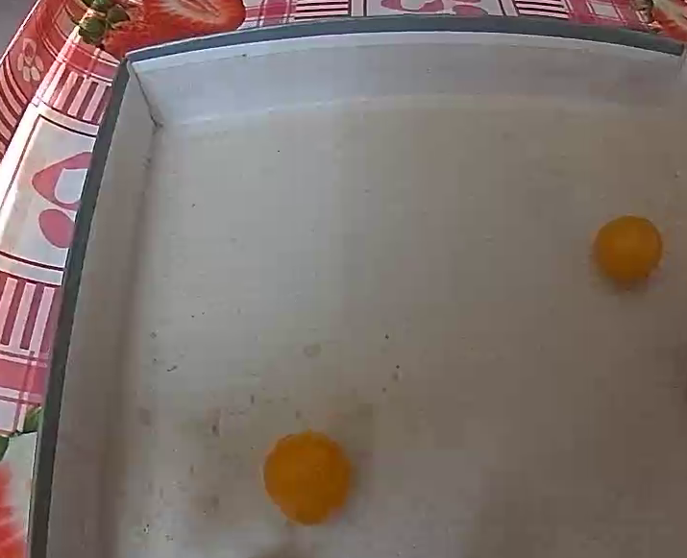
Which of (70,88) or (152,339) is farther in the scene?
(70,88)

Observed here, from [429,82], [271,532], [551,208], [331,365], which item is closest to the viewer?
[271,532]

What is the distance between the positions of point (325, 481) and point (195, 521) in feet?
0.130

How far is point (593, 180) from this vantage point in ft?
0.632

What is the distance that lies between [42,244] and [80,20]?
0.117 meters

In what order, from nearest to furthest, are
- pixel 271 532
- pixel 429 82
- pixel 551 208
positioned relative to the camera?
pixel 271 532, pixel 551 208, pixel 429 82

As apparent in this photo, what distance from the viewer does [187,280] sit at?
180mm

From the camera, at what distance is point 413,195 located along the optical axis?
0.627 ft

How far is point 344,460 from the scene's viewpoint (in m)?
0.132

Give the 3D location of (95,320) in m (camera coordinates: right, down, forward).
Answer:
(-0.067, 0.009, 0.151)

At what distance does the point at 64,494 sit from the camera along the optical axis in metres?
0.120

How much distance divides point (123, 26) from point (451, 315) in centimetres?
20.2

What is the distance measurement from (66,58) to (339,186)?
0.131 metres

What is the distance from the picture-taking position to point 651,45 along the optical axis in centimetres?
19.2

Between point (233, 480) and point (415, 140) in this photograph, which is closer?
point (233, 480)

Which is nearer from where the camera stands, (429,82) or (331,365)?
(331,365)

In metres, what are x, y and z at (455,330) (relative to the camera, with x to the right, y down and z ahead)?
(0.031, 0.014, 0.164)

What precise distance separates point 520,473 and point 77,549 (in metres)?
0.112

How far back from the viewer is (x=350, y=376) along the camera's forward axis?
15.8 centimetres

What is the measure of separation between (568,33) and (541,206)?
7.1 centimetres

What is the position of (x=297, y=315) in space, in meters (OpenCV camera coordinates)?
(-0.013, 0.010, 0.170)

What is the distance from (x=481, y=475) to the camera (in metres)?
0.141

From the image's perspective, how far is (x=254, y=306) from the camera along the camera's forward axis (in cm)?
17.2
